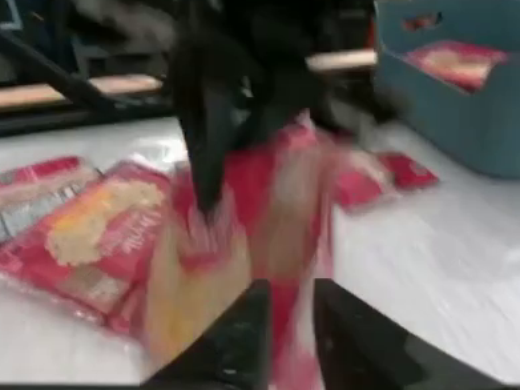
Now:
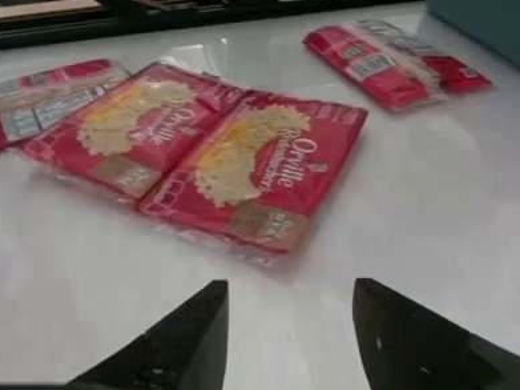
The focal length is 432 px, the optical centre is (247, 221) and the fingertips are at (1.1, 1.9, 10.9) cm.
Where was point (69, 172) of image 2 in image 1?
[37, 286]
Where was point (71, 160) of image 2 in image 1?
[38, 272]
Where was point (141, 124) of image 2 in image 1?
[110, 230]
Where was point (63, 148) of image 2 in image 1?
[31, 259]
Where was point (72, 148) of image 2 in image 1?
[40, 258]
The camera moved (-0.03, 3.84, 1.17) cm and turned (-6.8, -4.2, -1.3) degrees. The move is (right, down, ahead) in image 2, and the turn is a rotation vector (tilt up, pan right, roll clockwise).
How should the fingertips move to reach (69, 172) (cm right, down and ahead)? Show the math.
Match in image 1: (37, 286)
Lens distortion: small
Without the rotation = (37, 286) rotated by (6.8, 4.2, 1.3) degrees = (76, 229)
Shift in y = 229 - 172 = 57 px
Pixels from centre = 229 - 221 = 8 px
Depth = (focal length * move down - pixels from centre * move ahead) / shift = (432 * 3.84 - 8 * 1.17) / 57 = (1658.88 - 9.36) / 57 = 1649.52 / 57 = 28.9 cm
Right of the camera = (x - centre x) * depth / focal length = (69 - 247) * 28.9 / 432 = -11.9 cm
Down from the camera = (y - centre y) * depth / focal length = (172 - 221) * 28.9 / 432 = -3.3 cm
From the fingertips = (right, down, depth) - fingertips = (-11.9, -3.3, 28.9) - (1.1, 1.9, 10.9) = (-13.0, -5.2, 18.0) cm
Between the fingers? no
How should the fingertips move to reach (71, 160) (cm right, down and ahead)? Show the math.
Match in image 1: (38, 272)
Lens distortion: small
Without the rotation = (38, 272) rotated by (6.8, 4.2, 1.3) degrees = (76, 215)
Shift in y = 215 - 160 = 55 px
Pixels from centre = 215 - 221 = -6 px
Depth = (focal length * move down - pixels from centre * move ahead) / shift = (432 * 3.84 - (-6) * 1.17) / 55 = (1658.88 - (-7.02)) / 55 = 1665.9 / 55 = 30.3 cm
Right of the camera = (x - centre x) * depth / focal length = (71 - 247) * 30.3 / 432 = -12.3 cm
Down from the camera = (y - centre y) * depth / focal length = (160 - 221) * 30.3 / 432 = -4.3 cm
From the fingertips = (right, down, depth) - fingertips = (-12.3, -4.3, 30.3) - (1.1, 1.9, 10.9) = (-13.4, -6.2, 19.4) cm
Between the fingers? no
